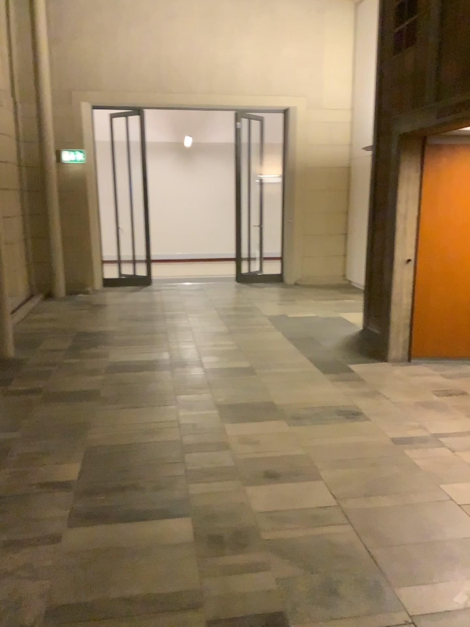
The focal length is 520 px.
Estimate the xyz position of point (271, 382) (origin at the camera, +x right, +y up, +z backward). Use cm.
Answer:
(33, -65, -451)

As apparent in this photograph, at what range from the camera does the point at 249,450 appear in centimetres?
326

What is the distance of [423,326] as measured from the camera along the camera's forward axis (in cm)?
494

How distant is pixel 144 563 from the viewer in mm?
2230

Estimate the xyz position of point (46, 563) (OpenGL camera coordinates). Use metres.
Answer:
(-0.80, -1.09, -2.23)

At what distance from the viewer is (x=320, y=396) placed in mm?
4168

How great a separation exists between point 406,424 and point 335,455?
751 millimetres

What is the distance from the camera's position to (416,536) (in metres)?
2.42

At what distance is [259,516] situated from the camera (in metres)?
2.57

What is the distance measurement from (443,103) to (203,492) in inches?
133

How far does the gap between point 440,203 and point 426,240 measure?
35cm

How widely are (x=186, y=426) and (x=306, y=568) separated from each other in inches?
61.5

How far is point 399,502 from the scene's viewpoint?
106 inches

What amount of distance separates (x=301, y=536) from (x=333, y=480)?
22.1 inches

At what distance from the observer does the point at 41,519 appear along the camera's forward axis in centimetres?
254

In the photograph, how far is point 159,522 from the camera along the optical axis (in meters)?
2.52

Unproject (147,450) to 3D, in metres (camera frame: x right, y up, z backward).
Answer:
(-0.54, -0.89, -3.24)

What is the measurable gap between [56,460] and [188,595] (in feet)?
4.57
